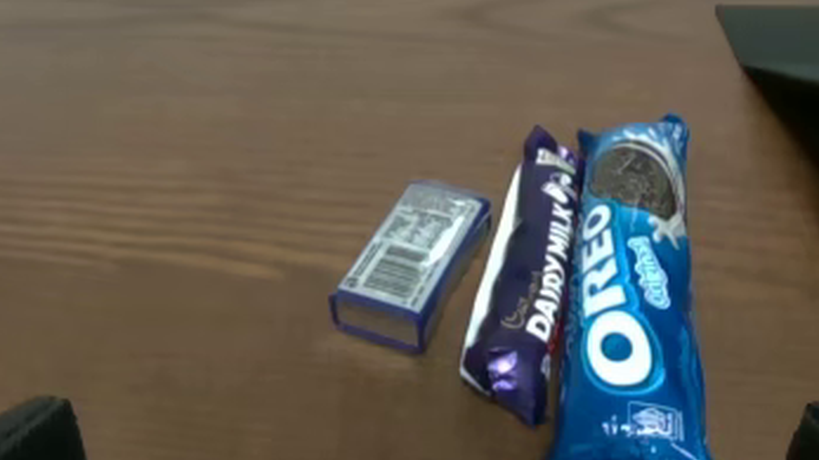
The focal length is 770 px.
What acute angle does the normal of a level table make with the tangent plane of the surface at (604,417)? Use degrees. around 63 deg
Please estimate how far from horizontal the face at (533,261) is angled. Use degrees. around 14 deg
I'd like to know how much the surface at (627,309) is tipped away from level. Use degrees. around 5 deg
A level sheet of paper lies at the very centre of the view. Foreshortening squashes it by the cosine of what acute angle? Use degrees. around 48 deg
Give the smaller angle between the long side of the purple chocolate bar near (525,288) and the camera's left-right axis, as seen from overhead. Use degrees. around 72 deg
